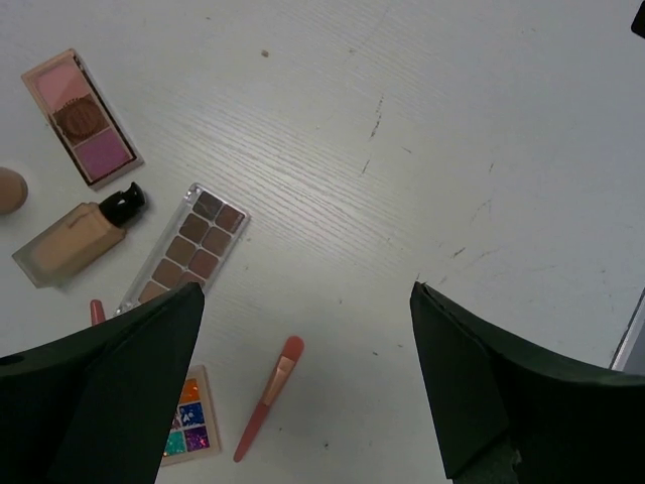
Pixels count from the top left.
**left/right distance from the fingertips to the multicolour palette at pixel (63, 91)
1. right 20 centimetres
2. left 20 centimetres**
2

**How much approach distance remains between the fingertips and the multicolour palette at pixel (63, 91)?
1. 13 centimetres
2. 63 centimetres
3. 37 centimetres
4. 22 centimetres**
4

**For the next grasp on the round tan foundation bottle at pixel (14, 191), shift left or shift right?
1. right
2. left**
2

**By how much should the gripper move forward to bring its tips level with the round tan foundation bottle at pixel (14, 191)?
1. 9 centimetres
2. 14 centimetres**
2

